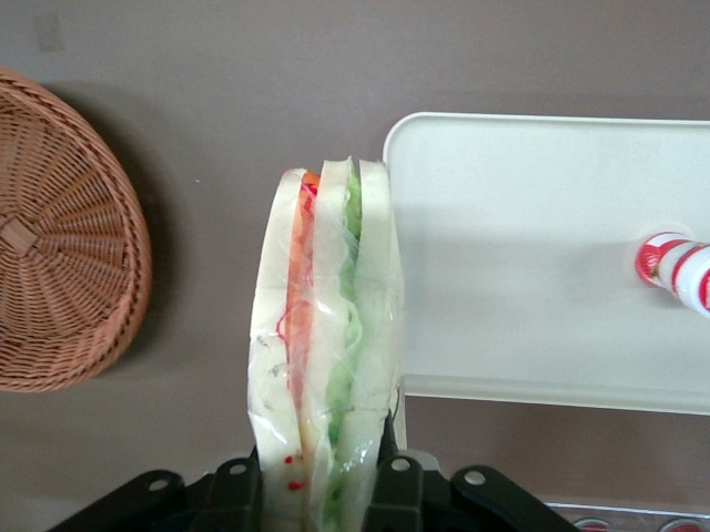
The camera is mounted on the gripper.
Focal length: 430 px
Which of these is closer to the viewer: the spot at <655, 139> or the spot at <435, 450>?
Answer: the spot at <655, 139>
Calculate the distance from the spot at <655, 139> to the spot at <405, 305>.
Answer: 250 mm
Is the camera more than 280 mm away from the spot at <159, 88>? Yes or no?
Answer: yes
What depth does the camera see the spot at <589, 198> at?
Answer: 367 mm
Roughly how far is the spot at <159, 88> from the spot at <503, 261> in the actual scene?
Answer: 342 mm
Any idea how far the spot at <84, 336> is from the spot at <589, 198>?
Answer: 495 mm
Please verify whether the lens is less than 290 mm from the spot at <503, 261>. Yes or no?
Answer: no
